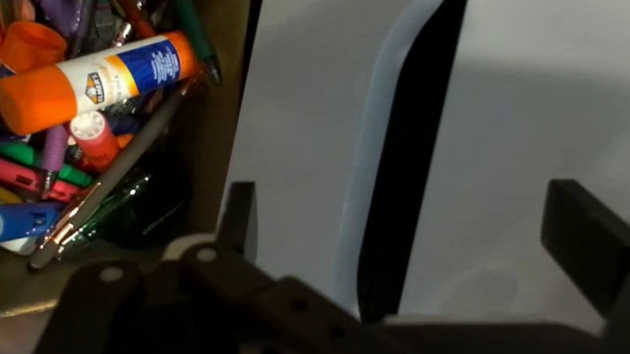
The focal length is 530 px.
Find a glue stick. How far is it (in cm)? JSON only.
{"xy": [99, 81], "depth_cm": 25.8}
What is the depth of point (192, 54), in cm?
29.8
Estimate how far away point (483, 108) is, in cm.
19.6
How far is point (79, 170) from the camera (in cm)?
30.7
